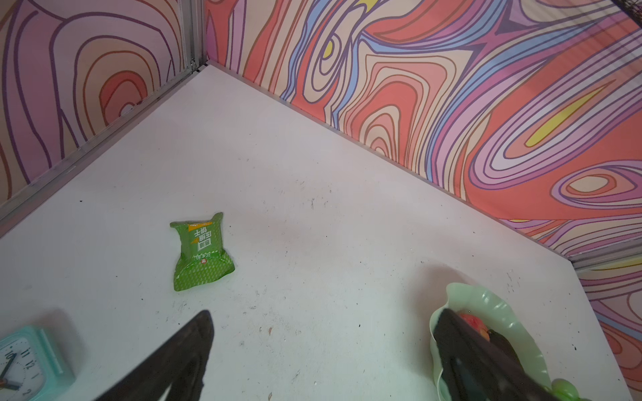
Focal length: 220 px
Could you estimate how far the bowl at (487, 298) is from the camera?
=> 38.5 cm
How far is the green snack packet at (200, 250) from me, looking through this camera?
=> 28.7 cm
how far behind the spot at (514, 365), depth-wise, is the spot at (514, 334)?
=> 31.5 cm
please estimate depth for the spot at (230, 295)
=> 29.2 cm
how far away is the spot at (363, 304) from the camera in this shot
=> 35.6 cm
